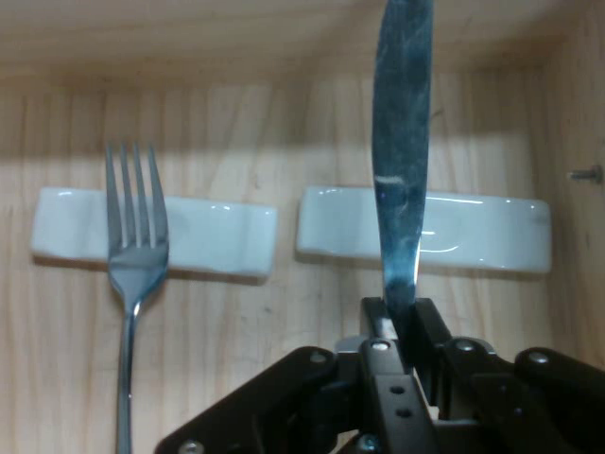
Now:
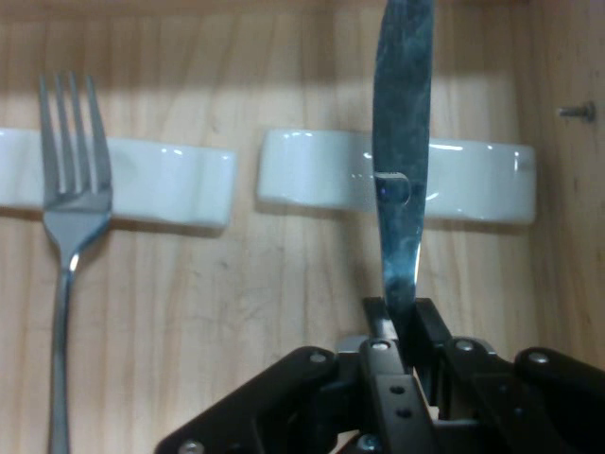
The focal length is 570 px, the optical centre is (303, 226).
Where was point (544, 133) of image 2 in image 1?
[556, 189]
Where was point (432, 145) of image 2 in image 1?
[455, 200]
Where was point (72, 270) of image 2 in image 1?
[135, 315]
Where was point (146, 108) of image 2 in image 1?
[196, 169]
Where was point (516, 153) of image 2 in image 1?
[532, 206]
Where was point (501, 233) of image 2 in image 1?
[520, 279]
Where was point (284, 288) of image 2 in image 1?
[322, 331]
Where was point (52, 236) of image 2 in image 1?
[116, 285]
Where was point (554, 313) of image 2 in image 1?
[570, 354]
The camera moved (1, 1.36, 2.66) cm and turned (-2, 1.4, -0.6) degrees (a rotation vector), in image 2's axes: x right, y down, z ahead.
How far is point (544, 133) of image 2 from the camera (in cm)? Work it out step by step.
In image 1: (556, 189)
Lens distortion: small
With the camera's turn undone = (556, 189) rotated by (2, -1.4, 0.6) degrees = (541, 172)
Shift in y = 172 − 133 = 39 px
Pixels from centre = 172 − 226 = -54 px
Depth = (focal length × move down − pixels from centre × move ahead) ÷ shift = (570 × 1.36 − (-54) × 2.66) ÷ 39 = (775.2 − (-143.64)) ÷ 39 = 918.84 ÷ 39 = 23.6 cm
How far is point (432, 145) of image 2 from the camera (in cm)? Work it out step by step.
In image 1: (455, 200)
Lens distortion: small
With the camera's turn undone = (455, 200) rotated by (2, -1.4, 0.6) degrees = (441, 182)
Shift in y = 182 − 145 = 37 px
Pixels from centre = 182 − 226 = -44 px
Depth = (focal length × move down − pixels from centre × move ahead) ÷ shift = (570 × 1.36 − (-44) × 2.66) ÷ 37 = (775.2 − (-117.04)) ÷ 37 = 892.24 ÷ 37 = 24.1 cm
